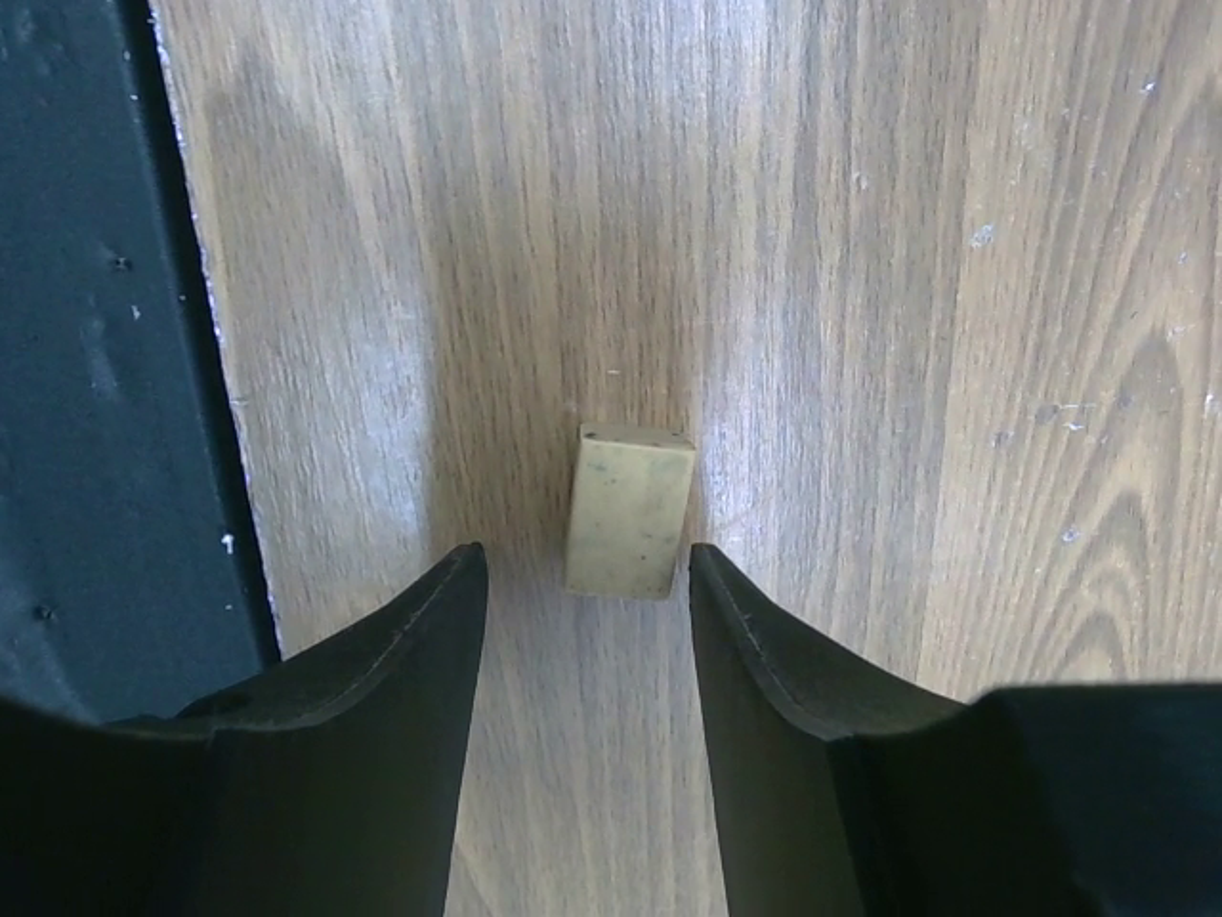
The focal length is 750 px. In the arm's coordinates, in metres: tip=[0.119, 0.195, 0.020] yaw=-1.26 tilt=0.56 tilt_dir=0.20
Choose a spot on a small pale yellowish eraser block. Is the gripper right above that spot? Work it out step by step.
Small pale yellowish eraser block: pixel (634, 469)
Where the gripper would land: (585, 561)
Gap right in the image ≈ 0.010 m
Gap up in the image ≈ 0.020 m
Image right, in the arm's axes = (cos(yaw), sin(yaw)) = (cos(-1.26), sin(-1.26)) = (0.306, -0.952)
Image up, in the arm's axes = (-sin(yaw), cos(yaw)) = (0.952, 0.306)
Move = gap right · image right + gap up · image up = 0.010 · (0.306, -0.952) + 0.020 · (0.952, 0.306) = (0.022, -0.003) m
Target = tip + move = (0.119, 0.195) + (0.022, -0.003) = (0.141, 0.192) m
Distance to move = √(0.022² + (-0.003)²) = 0.022 m
Lined up (within 0.02 m)? 0.022 ≥ 0.02, so no
